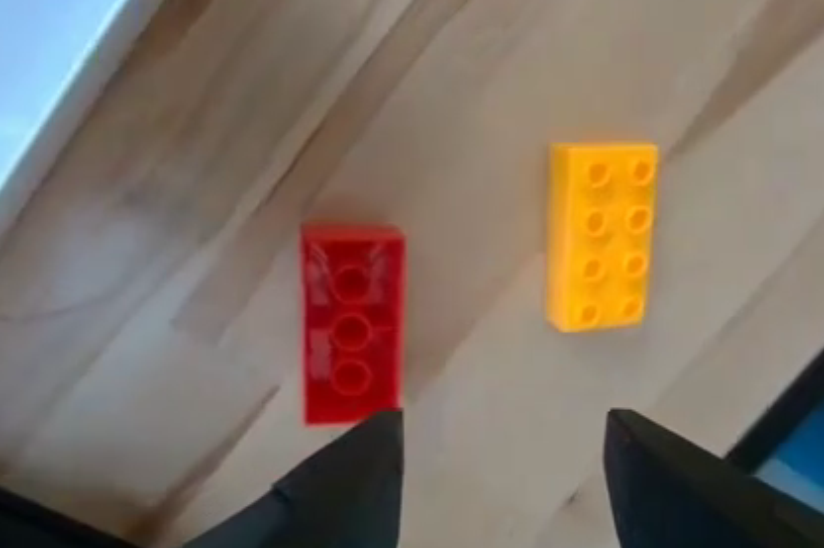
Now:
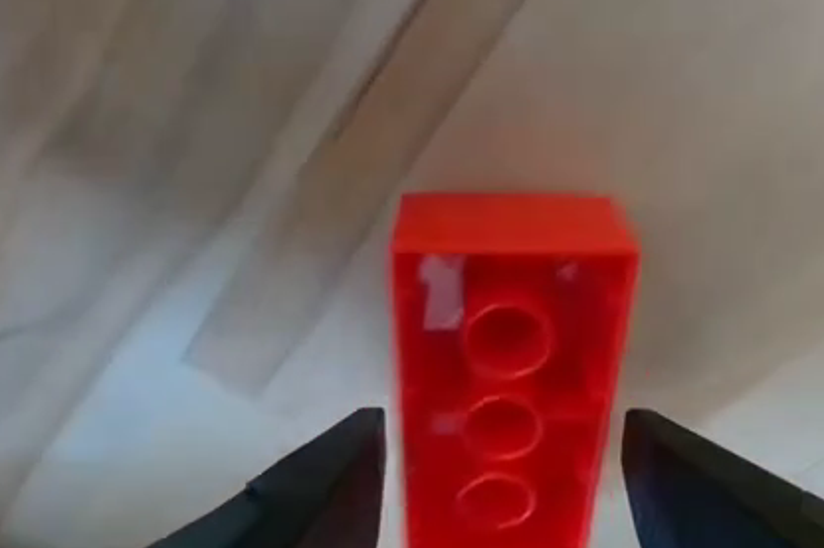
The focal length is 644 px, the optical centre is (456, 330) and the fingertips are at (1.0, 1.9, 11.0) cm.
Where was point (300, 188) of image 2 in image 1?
[248, 224]
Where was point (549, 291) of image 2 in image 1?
[373, 259]
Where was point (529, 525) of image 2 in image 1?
[370, 389]
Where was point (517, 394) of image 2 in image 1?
[357, 313]
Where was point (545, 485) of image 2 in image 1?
[375, 366]
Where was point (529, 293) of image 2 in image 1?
[361, 261]
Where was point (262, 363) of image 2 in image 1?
[218, 324]
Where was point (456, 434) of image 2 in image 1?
[334, 334]
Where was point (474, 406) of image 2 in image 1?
[343, 318]
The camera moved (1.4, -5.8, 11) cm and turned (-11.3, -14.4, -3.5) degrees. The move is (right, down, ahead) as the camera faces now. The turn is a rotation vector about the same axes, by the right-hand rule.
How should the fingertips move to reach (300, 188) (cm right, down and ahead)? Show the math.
In image 1: (248, 224)
Lens distortion: small
With the camera's turn undone = (248, 224) rotated by (11.3, 14.4, 3.5) degrees = (421, 87)
Parallax in x = 421 − 300 = 121 px
Pixels from centre = 421 − 456 = -35 px
Depth = (focal length × move right − pixels from centre × move ahead) ÷ parallax = (644 × 1.4 − (-35) × 11) ÷ 121 = (901.6 − (-385)) ÷ 121 = 1286.6 ÷ 121 = 10.6 cm
Right of the camera = (x − centre x) × depth ÷ focal length = (300 − 456) × 10.6 ÷ 644 = -2.6 cm
Down from the camera = (y − centre y) × depth ÷ focal length = (188 − 330) × 10.6 ÷ 644 = -2.3 cm
Offset = (right, down, depth) − fingertips = (-2.6, -2.3, 10.6) − (1.0, 1.9, 11.0) = (-3.6, -4.2, -0.4) cm
Would the fingertips close on that exact spot? no
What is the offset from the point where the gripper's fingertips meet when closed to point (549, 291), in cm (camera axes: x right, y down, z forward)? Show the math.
In image 1: (373, 259)
Lens distortion: small
With the camera's turn undone = (373, 259) rotated by (11.3, 14.4, 3.5) degrees = (545, 125)
Parallax in y = 125 − 291 = -166 px
Pixels from centre = 125 − 330 = -205 px
Depth = (focal length × move down − pixels from centre × move ahead) ÷ parallax = (644 × (-5.8) − (-205) × 11) ÷ (-166) = (-3735.2 − (-2255)) ÷ (-166) = -1480.2 ÷ (-166) = 8.9 cm
Right of the camera = (x − centre x) × depth ÷ focal length = (549 − 456) × 8.9 ÷ 644 = 1.3 cm
Down from the camera = (y − centre y) × depth ÷ focal length = (291 − 330) × 8.9 ÷ 644 = -0.5 cm
Offset = (right, down, depth) − fingertips = (1.3, -0.5, 8.9) − (1.0, 1.9, 11.0) = (0.3, -2.4, -2.1) cm
Would the fingertips close on that exact spot? no
